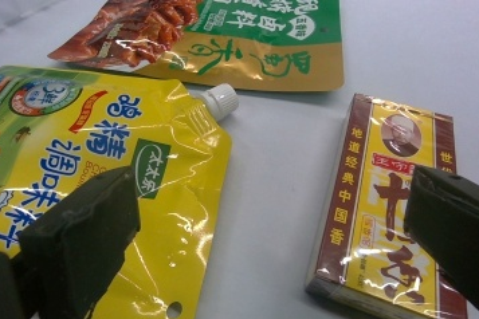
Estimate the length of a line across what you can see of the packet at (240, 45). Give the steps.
True size ≈ 22.9 cm
Opposite edges: (62, 45), (341, 45)
Size in the image = 341 - 62 = 279 px
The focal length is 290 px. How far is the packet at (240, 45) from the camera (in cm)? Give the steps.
Distance from the camera = focal length * true size / size in the image = 290 * 22.9 / 279 = 23.8 cm
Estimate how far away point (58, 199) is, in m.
0.147
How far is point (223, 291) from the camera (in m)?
0.140
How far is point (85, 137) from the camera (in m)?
0.162
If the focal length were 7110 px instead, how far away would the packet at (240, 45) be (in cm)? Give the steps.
Distance from the camera = focal length * true size / size in the image = 7110 * 22.9 / 279 = 583.6 cm
